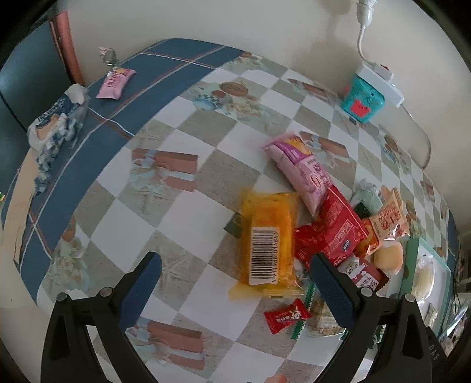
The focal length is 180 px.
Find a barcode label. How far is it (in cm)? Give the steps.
Position in the image: (265, 238)
Opposite edges: (250, 255), (278, 256)
Size in pixels = √((278 - 250)² + (256 - 255)²) = 28 px
Physical size ≈ 2.4 cm
Distance from the camera = focal length · physical size / size in pixels = 180 · 2.4 / 28 = 15.4 cm
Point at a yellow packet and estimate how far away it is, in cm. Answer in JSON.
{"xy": [267, 216], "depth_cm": 15.8}
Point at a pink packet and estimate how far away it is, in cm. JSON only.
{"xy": [115, 81], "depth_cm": 22.2}
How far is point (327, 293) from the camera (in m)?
0.079
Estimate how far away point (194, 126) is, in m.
0.233
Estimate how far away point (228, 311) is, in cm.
15.9
